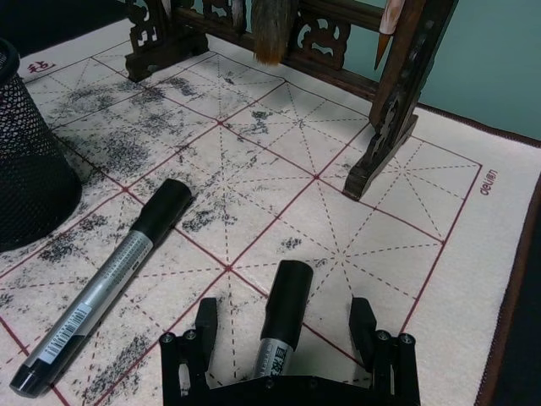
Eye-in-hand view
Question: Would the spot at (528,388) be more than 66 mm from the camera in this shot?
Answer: yep

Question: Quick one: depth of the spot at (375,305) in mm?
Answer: approx. 187 mm

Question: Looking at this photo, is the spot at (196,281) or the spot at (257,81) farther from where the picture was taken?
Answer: the spot at (257,81)

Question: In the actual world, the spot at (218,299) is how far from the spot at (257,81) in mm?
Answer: approx. 234 mm

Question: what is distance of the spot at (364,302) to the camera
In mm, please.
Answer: approx. 168 mm

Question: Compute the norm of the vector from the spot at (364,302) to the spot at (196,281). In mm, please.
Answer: approx. 95 mm

